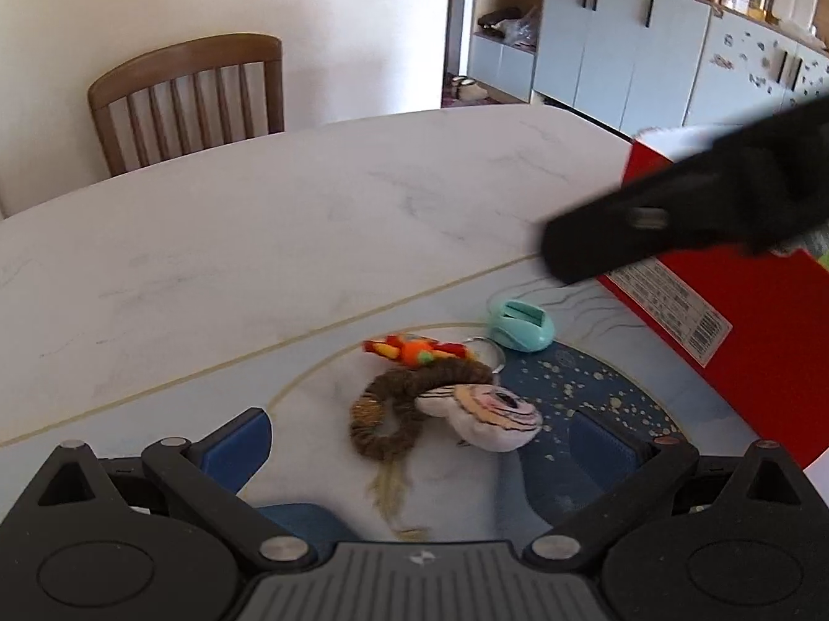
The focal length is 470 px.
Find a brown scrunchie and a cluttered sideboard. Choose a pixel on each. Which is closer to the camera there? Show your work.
Brown scrunchie: at (399, 384), depth ≈ 21.9 cm
Cluttered sideboard: at (637, 10), depth ≈ 169.9 cm
Compare the depths: 21.9 < 169.9
Closer: brown scrunchie
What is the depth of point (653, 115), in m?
1.880
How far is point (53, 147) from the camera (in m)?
0.785
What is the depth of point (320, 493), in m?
0.195
